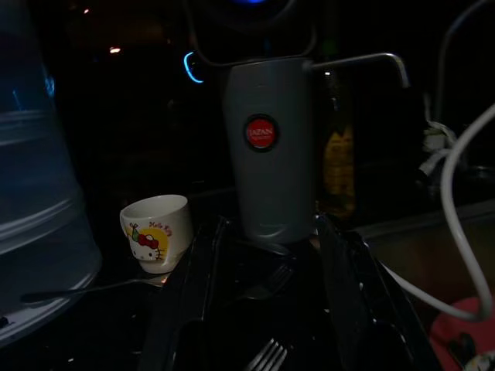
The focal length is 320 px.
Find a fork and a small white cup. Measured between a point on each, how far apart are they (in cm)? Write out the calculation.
Fork: at (267, 289), depth ≈ 34.4 cm
Small white cup: at (157, 226), depth ≈ 37.3 cm
Gap across the image ≈ 14.4 cm
Depth gap = 37.3 - 34.4 = 2.9 cm
Straight-line distance = √(gap across the image² + depth gap²) = √(14.4² + 2.9²) = 14.7 cm
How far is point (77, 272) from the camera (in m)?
0.38
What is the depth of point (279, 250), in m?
0.41
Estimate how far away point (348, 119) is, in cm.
45.8
